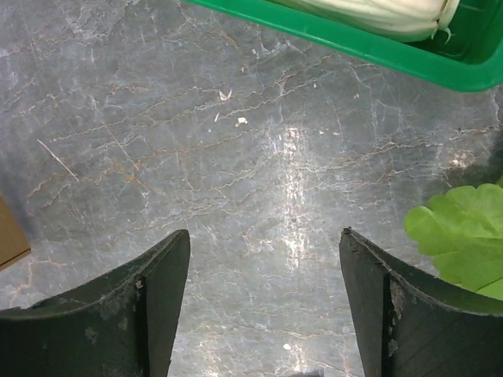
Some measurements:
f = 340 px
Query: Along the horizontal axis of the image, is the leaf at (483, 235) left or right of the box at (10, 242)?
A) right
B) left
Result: A
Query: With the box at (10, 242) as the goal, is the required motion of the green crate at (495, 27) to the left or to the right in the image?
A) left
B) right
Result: A
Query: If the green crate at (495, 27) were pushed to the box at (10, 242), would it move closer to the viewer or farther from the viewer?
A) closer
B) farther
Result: B
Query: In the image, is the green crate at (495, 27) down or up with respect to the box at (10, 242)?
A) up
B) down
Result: A
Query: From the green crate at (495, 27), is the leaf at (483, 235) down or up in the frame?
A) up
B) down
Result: B
